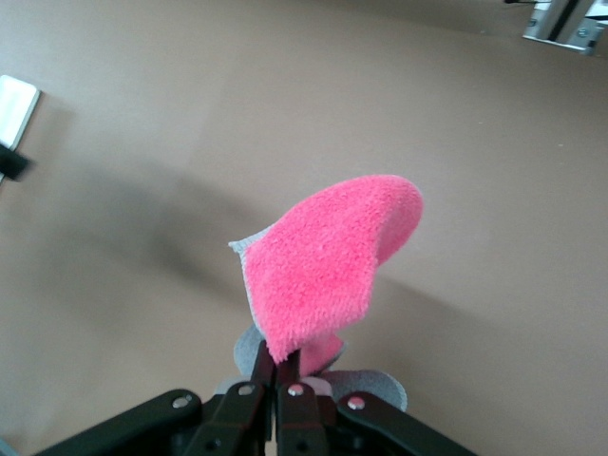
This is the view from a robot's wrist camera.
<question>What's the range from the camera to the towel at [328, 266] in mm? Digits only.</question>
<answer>154</answer>
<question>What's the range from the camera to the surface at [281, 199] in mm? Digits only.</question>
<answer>552</answer>
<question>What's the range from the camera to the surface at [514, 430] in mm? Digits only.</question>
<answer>417</answer>
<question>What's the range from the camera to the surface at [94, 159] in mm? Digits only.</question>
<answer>673</answer>
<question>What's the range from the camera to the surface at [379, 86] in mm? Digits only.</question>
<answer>535</answer>
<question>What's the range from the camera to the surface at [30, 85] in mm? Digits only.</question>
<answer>741</answer>
